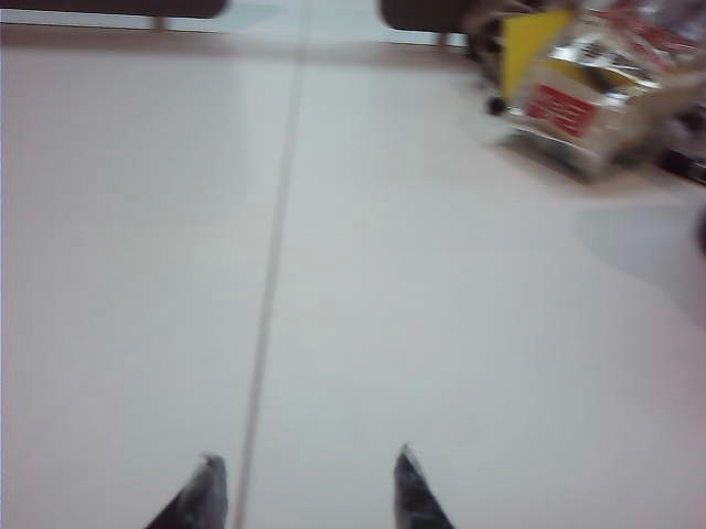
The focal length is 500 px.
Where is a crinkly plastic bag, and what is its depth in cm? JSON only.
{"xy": [597, 99], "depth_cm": 42.5}
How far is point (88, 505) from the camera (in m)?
0.20
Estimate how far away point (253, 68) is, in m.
0.62
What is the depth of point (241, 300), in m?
0.30
